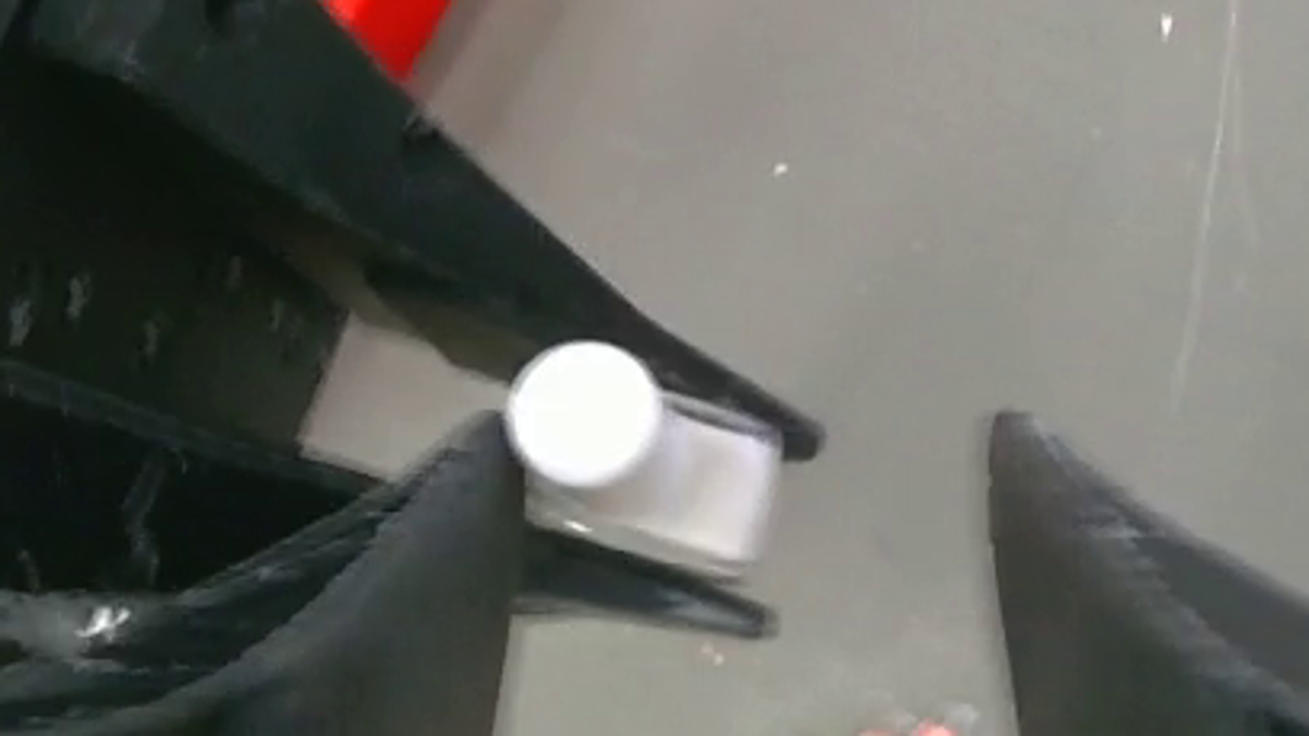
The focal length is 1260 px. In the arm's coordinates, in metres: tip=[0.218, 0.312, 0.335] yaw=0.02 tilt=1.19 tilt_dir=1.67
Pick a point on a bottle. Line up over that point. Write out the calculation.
Bottle: pixel (644, 472)
Going straight down, the gripper lands at: (789, 462)
Offset right in the picture ≈ -0.010 m
Offset up in the picture ≈ -0.006 m
Picture right, in the arm's axes = (cos(yaw), sin(yaw)) = (cos(0.02), sin(0.02)) = (1.000, 0.020)
Picture up, in the arm's axes = (-sin(yaw), cos(yaw)) = (-0.020, 1.000)
Move = offset right × picture right + offset up × picture up = -0.010 × (1.000, 0.020) + (-0.006) × (-0.020, 1.000) = (-0.010, -0.006) m
Target = tip + move = (0.218, 0.312) + (-0.010, -0.006) = (0.208, 0.306) m
Distance to move = √((-0.010)² + (-0.006)²) = 0.012 m
Lined up before the move (within 0.02 m)? 0.012 < 0.02, so yes
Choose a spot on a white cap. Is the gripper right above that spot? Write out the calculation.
White cap: pixel (587, 401)
Going straight down, the gripper lands at: (789, 462)
Offset right in the picture ≈ -0.014 m
Offset up in the picture ≈ 0.001 m
Picture right, in the arm's axes = (cos(yaw), sin(yaw)) = (cos(0.02), sin(0.02)) = (1.000, 0.020)
Picture up, in the arm's axes = (-sin(yaw), cos(yaw)) = (-0.020, 1.000)
Move = offset right × picture right + offset up × picture up = -0.014 × (1.000, 0.020) + 0.001 × (-0.020, 1.000) = (-0.014, 0.001) m
Target = tip + move = (0.218, 0.312) + (-0.014, 0.001) = (0.204, 0.313) m
Distance to move = √((-0.014)² + 0.001²) = 0.014 m
Lined up (within 0.02 m)? 0.014 < 0.02, so yes
